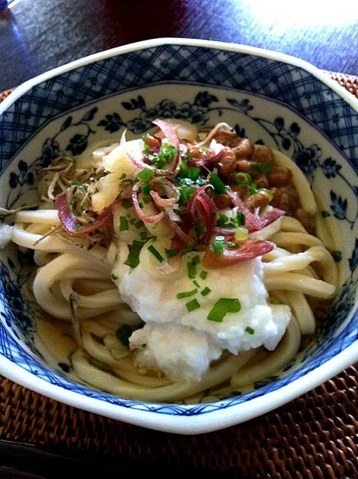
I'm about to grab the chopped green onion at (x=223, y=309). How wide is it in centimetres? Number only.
0.6
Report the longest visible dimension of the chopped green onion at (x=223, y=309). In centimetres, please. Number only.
1.4
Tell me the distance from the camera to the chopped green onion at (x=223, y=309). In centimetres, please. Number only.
29.1
